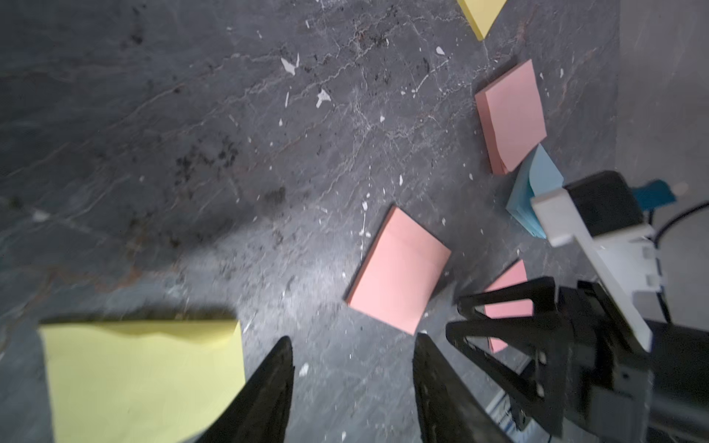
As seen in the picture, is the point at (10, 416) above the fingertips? No.
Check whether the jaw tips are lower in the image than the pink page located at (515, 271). Yes.
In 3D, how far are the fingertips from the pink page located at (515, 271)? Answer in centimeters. 26.5 centimetres from the fingertips.
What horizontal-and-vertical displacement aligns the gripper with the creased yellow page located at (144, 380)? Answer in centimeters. 10.2 centimetres to the left and 3.5 centimetres down should do it.
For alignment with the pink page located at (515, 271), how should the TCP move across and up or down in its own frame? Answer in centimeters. The in-plane displacement from the gripper axis to the pink page located at (515, 271) amounts to 18.6 centimetres to the right and 9.7 centimetres down.
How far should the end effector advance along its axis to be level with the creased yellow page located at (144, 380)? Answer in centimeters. About 1.0 centimetres along the axis.
